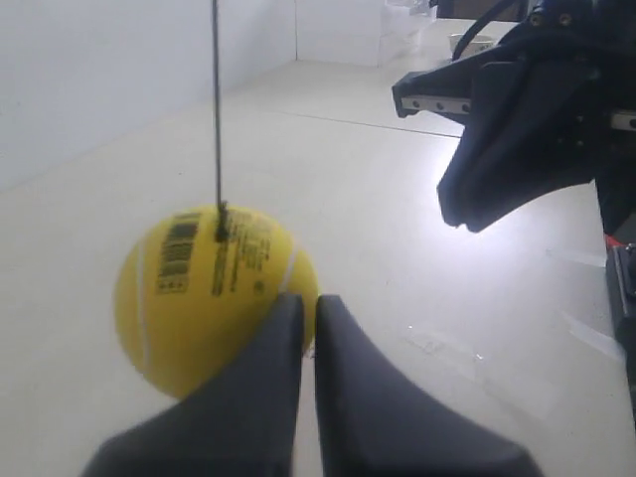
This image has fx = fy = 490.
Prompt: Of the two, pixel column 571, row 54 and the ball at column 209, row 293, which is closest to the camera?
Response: ball at column 209, row 293

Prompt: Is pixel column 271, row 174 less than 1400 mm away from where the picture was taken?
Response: Yes.

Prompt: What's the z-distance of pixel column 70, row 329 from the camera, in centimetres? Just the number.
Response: 41.5

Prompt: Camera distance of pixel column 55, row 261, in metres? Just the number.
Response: 0.502

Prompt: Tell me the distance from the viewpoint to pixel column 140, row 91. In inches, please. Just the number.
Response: 32.1

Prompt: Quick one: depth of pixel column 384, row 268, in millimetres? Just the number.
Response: 486

